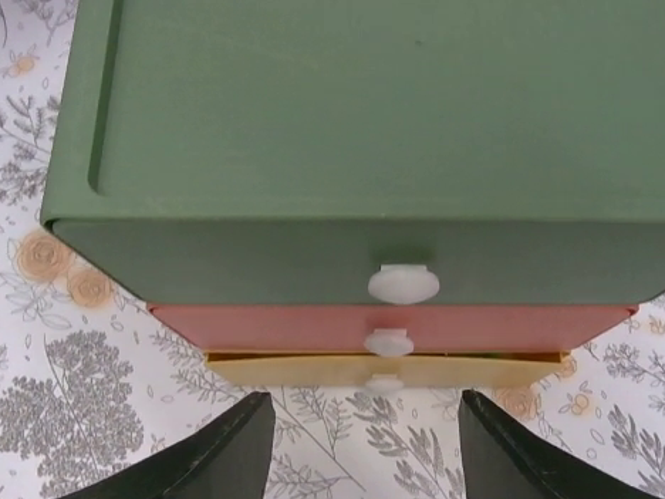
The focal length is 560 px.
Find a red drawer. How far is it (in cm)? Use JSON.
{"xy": [213, 327], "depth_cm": 23.7}
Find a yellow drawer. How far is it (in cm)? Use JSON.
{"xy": [444, 370], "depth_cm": 30.2}
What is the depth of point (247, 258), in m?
0.16
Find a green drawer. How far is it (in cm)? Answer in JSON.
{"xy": [266, 142], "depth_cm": 14.4}
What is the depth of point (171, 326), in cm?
23.4
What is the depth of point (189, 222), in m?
0.14
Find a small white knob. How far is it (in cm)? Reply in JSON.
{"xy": [402, 285], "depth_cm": 16.4}
